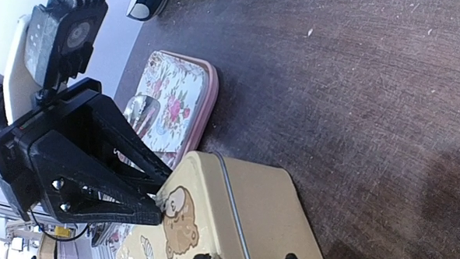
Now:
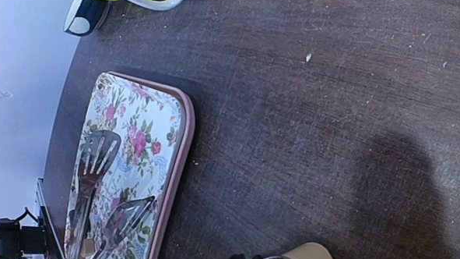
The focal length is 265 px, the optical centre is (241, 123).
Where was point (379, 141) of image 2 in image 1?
[359, 105]
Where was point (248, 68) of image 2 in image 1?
[263, 43]
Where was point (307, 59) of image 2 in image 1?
[309, 34]
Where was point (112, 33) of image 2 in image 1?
[168, 18]
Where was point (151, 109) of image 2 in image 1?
[187, 81]
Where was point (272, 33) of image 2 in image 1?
[285, 13]
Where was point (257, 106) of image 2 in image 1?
[265, 75]
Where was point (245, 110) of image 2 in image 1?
[256, 79]
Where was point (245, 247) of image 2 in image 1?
hidden
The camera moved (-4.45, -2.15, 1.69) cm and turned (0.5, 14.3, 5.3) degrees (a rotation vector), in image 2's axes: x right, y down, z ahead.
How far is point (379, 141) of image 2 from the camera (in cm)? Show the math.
In image 1: (359, 105)
Lens distortion: too large to triangulate
Depth by eye: about 12.4 cm
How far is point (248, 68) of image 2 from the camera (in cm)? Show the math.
In image 1: (263, 43)
Lens distortion: small
With the camera's turn undone = (263, 43) rotated by (-0.5, -14.3, -5.3) degrees = (189, 46)
Shift in x = 189 - 248 = -59 px
Pixels from centre = 189 - 241 = -52 px
Depth = (focal length * move right - pixels from centre * move ahead) / shift = (265 * (-4.45) - (-52) * 1.69) / (-59) = (-1179.25 - (-87.88)) / (-59) = -1091.37 / (-59) = 18.5 cm
